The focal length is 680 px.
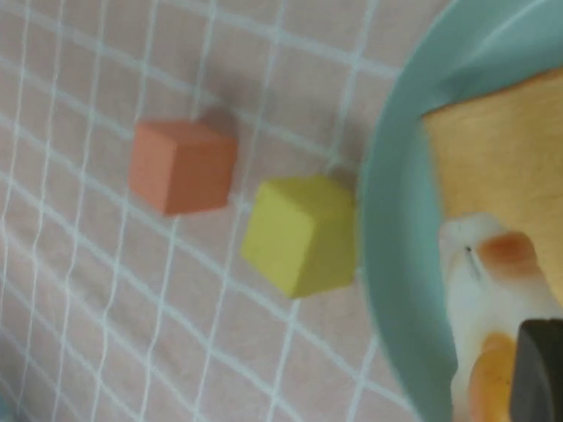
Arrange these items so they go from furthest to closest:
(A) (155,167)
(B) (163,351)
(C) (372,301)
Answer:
(B) (163,351), (A) (155,167), (C) (372,301)

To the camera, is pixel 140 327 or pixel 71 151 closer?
pixel 140 327

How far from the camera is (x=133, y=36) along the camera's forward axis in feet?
1.245

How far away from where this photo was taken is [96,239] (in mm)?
431

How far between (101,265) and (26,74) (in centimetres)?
15.0

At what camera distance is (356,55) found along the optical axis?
0.269 meters

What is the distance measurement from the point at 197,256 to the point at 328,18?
0.478 ft

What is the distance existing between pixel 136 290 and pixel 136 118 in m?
0.101

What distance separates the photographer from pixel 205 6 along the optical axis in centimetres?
33.2

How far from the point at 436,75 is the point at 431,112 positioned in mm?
15

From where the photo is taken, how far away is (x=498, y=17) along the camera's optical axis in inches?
8.46

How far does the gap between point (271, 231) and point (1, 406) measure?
15.82 inches

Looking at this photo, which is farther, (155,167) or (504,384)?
(155,167)

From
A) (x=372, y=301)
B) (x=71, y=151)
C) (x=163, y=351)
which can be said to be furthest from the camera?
(x=71, y=151)

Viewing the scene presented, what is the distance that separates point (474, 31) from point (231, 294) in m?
0.181

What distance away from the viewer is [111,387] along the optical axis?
17.23 inches

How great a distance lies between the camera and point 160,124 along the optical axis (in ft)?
1.055

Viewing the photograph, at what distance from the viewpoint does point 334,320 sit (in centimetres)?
29.3

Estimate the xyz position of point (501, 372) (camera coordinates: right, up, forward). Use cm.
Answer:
(4.7, -3.5, 14.4)

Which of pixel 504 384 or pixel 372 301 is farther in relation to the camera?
pixel 372 301

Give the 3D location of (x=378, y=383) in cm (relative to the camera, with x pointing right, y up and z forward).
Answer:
(4.0, -7.1, 27.9)

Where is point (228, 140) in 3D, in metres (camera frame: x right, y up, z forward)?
(-0.025, 0.033, 0.322)

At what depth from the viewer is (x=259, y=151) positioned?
0.316 meters
